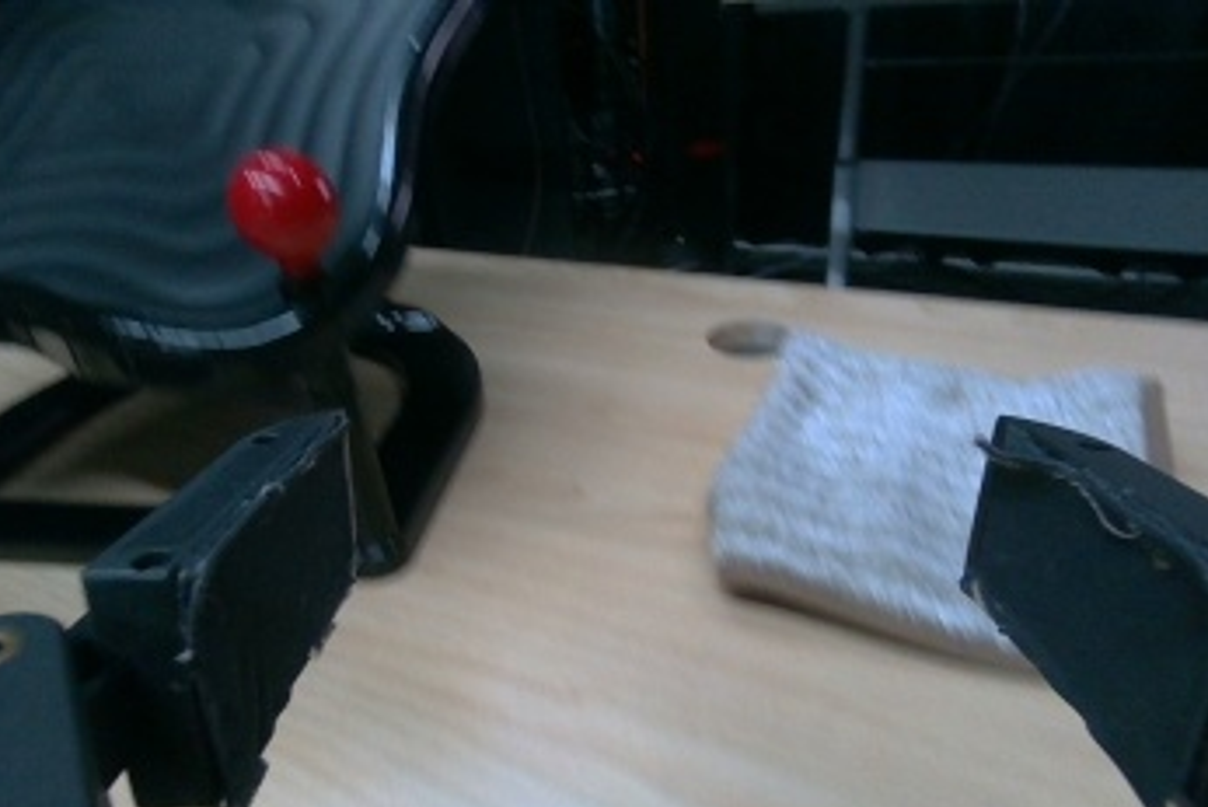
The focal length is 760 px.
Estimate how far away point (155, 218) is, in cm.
28.1
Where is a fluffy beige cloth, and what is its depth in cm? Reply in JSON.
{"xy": [850, 469], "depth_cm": 28.1}
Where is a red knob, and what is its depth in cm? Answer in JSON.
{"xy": [281, 190], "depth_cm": 21.4}
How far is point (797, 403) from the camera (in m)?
0.32
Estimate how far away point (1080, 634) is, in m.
0.07
